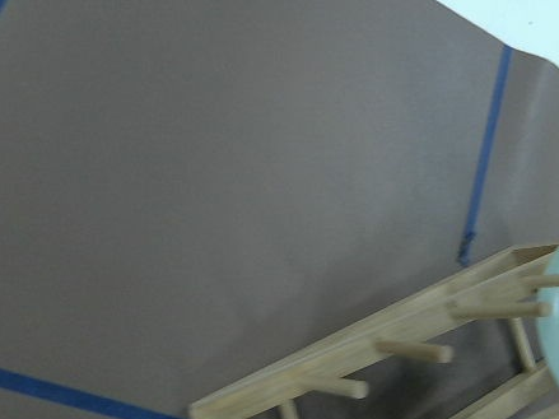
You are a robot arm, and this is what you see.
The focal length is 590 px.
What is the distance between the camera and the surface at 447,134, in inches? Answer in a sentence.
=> The surface at 447,134 lies at roughly 20.2 inches from the camera.
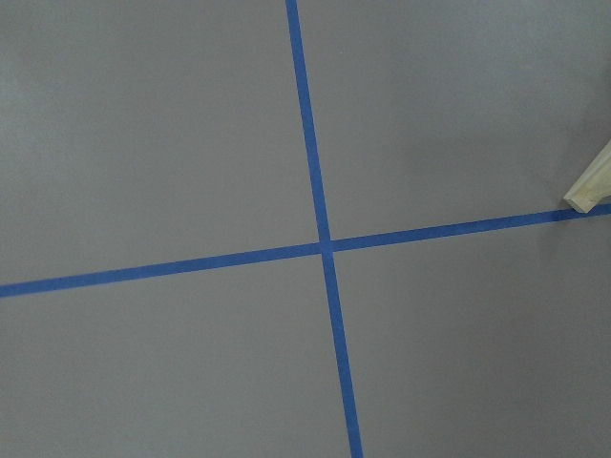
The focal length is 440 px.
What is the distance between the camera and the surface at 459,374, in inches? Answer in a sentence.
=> The surface at 459,374 lies at roughly 14.9 inches from the camera.
